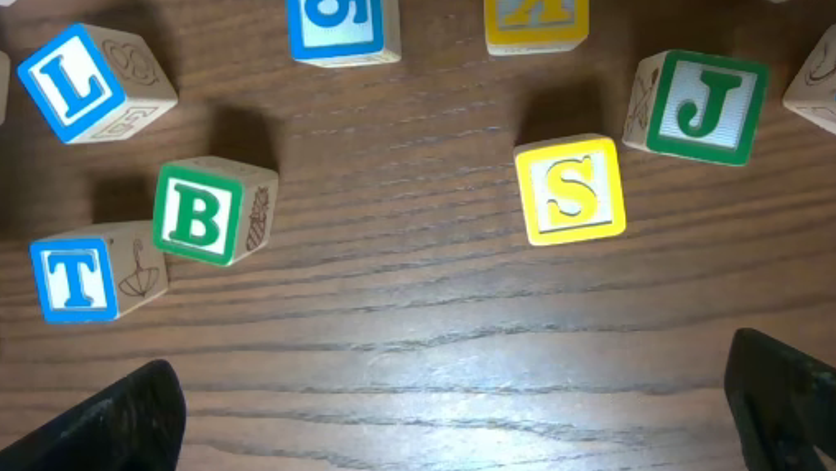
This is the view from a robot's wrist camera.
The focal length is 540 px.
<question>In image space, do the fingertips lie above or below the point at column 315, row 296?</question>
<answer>In the image, the fingertips are below the point at column 315, row 296.</answer>
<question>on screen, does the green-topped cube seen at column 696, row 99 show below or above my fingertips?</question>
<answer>The green-topped cube seen at column 696, row 99 appears above the fingertips in the frame.</answer>
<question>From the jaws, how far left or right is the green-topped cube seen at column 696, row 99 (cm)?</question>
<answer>The TCP must translate sideways to align with the green-topped cube seen at column 696, row 99, by 7.4 cm right.</answer>
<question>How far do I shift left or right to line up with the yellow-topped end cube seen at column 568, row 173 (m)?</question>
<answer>I need to move sideways to line up with the yellow-topped end cube seen at column 568, row 173, and the move is 0.039 m right.</answer>
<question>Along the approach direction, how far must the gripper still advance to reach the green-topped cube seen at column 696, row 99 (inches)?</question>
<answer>Ignoring sideways offset, the green-topped cube seen at column 696, row 99 is ahead of the fingertips along the approach axis by 3.2 in.</answer>
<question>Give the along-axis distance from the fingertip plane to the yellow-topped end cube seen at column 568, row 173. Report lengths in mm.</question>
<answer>The forward offset of the yellow-topped end cube seen at column 568, row 173 from the gripper's fingertips along the approach axis is 78 mm.</answer>
